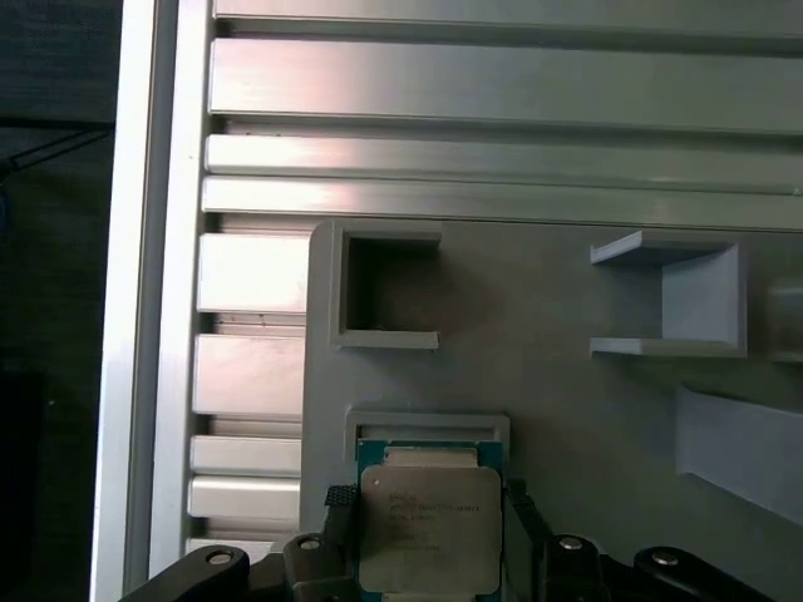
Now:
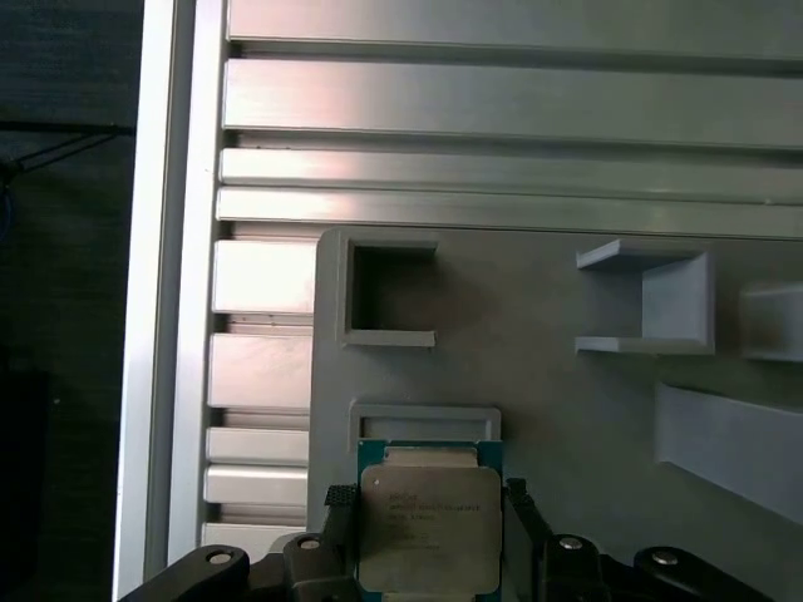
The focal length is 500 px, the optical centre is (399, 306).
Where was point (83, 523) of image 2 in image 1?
[78, 526]
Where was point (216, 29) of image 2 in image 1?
[201, 7]
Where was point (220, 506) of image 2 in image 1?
[205, 520]
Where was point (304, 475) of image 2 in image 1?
[296, 487]
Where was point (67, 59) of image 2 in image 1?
[62, 55]
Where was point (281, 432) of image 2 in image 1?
[272, 440]
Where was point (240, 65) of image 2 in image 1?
[227, 45]
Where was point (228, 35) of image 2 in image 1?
[215, 13]
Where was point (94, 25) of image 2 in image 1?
[90, 21]
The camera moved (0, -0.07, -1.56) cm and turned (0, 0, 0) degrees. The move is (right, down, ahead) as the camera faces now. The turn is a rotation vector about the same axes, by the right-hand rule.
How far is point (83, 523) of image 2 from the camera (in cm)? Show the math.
In image 1: (78, 526)
Lens distortion: small
Corrected for the turn = (78, 526) rotated by (0, 0, 0) degrees = (78, 526)
Parallax in x = 78 - 83 = -5 px, too small to triangulate
Depth by eye ≈ 103.7 cm
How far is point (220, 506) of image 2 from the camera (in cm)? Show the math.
In image 1: (205, 520)
Lens distortion: small
Corrected for the turn = (205, 520) rotated by (0, 0, 0) degrees = (205, 520)
Parallax in x = 205 - 220 = -15 px
Pixels from centre = 205 - 399 = -194 px
Depth = (focal length × move right - pixels from centre × move ahead) / parallax = (500 × 0 - (-194) × (-1.56)) / (-15) = (0 - 302.64) / (-15) = -302.64 / (-15) = 20.2 cm
